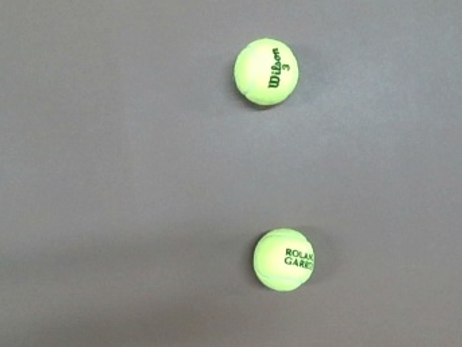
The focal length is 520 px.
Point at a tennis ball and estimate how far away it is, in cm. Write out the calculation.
Location: (266, 65)
Edges: (243, 49), (289, 94)
Size in the image = √((289 − 243)² + (94 − 49)²) = 64 px
True size ≈ 6.6 cm
Distance from the camera = focal length × true size / size in the image = 520 × 6.6 / 64 = 53.6 cm
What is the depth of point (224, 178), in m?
0.600
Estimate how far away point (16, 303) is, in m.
0.615
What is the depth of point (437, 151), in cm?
60.0
